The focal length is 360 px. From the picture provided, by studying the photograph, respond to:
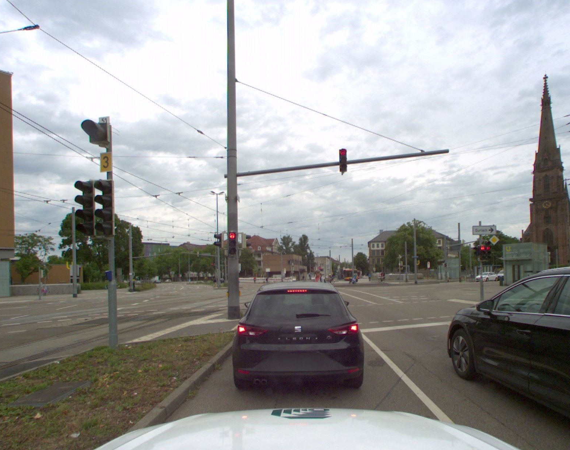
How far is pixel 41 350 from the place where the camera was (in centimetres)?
810

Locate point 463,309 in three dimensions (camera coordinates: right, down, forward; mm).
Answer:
(2658, 1249, 5065)

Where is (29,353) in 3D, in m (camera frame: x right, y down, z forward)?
(-5.71, 2.86, 7.83)

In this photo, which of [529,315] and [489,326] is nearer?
[529,315]

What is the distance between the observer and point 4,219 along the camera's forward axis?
208 feet

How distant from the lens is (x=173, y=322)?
41.4ft

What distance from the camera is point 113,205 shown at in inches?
282

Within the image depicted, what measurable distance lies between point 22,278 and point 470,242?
74324mm

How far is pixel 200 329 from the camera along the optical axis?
34.2 ft

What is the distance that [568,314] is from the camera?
10.6ft

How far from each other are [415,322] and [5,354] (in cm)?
1114

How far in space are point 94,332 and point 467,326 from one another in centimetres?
1068

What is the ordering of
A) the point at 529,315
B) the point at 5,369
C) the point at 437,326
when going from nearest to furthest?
the point at 529,315, the point at 5,369, the point at 437,326

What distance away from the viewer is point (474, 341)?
178 inches

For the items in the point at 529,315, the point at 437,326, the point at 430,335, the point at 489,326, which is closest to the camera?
the point at 529,315

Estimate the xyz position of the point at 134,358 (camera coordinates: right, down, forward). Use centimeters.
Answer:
(-273, 240, 627)

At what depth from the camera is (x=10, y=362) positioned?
274 inches

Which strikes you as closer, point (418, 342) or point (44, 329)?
point (418, 342)

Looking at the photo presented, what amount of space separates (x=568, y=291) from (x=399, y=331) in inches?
255

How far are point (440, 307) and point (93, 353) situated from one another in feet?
50.5

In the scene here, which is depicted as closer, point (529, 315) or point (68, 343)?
point (529, 315)

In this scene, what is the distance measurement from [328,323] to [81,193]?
5844 millimetres

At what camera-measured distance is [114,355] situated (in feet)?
21.2
